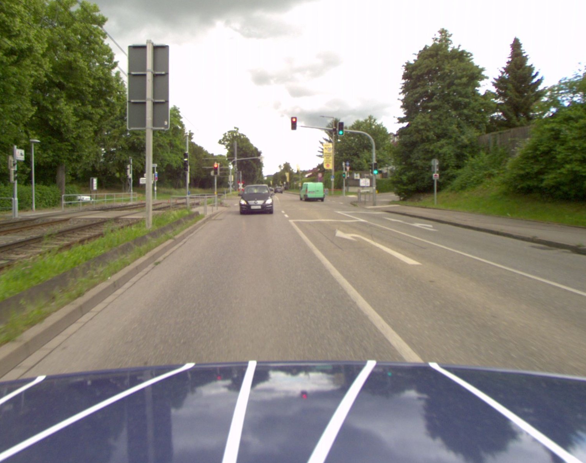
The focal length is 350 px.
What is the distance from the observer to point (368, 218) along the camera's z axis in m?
17.4

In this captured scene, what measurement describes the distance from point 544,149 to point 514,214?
2897 mm

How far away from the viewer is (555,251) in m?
9.58

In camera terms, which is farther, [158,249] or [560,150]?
[560,150]

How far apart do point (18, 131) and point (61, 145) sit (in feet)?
9.98

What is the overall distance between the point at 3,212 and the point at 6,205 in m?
0.43

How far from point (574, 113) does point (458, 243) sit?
8.01 meters

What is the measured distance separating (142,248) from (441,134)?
897 inches

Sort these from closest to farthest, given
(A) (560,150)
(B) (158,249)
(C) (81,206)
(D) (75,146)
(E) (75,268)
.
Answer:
(E) (75,268)
(B) (158,249)
(A) (560,150)
(D) (75,146)
(C) (81,206)

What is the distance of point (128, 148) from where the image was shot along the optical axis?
42515 millimetres

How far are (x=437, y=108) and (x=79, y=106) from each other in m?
25.2

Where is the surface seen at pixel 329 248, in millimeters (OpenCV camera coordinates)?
(818, 384, 8932)

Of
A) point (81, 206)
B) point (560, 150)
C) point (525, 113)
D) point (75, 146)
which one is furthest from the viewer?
point (525, 113)

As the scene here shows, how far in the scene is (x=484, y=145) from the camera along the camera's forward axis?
76.0ft

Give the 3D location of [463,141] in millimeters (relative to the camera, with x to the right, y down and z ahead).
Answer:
(10517, -5752, 22913)

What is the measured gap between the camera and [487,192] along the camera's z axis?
2010 centimetres

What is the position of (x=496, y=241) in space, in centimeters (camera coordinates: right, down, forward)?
(581, 22, 1117)

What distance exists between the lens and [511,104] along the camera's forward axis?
29.8m

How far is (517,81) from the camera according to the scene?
2996cm

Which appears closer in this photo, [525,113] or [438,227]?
[438,227]

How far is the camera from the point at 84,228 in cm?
1367

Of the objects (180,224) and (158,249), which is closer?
(158,249)

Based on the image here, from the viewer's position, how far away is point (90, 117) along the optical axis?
2294 centimetres
